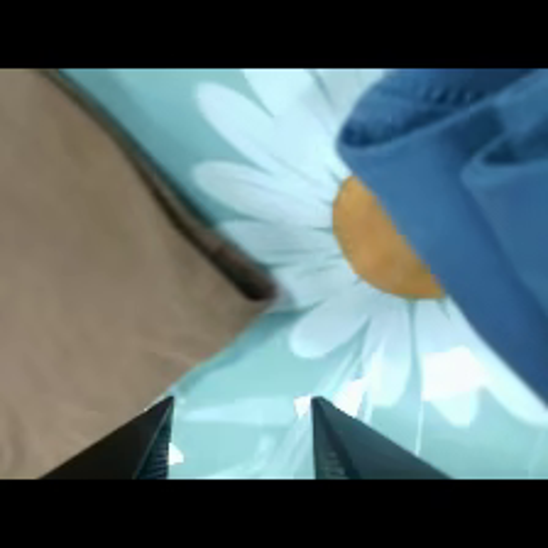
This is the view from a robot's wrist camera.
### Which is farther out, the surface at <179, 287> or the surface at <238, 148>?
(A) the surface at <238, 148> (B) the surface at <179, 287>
(B)

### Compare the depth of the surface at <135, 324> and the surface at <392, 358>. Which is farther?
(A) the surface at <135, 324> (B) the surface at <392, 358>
(A)

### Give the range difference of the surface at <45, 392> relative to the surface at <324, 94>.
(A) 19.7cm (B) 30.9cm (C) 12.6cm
(A)

